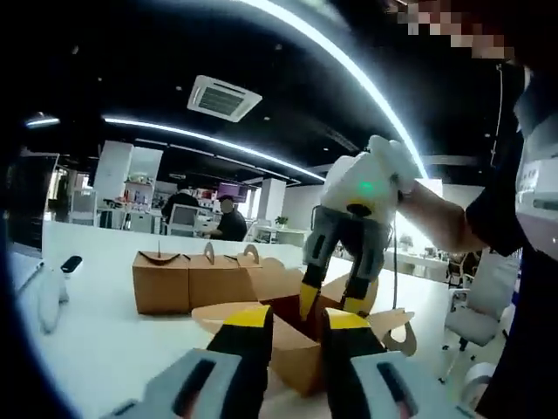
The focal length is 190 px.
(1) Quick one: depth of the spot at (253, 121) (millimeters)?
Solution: That's 2805 mm.
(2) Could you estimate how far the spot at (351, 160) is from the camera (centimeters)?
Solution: Around 15.6 cm.
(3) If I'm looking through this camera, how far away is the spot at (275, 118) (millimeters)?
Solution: Somewhere near 2682 mm.
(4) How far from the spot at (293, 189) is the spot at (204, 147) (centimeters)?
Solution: Roughly 282.4 cm.
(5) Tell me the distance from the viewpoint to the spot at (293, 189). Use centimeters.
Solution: Around 542.4 cm.
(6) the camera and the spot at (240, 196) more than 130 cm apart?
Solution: Yes.
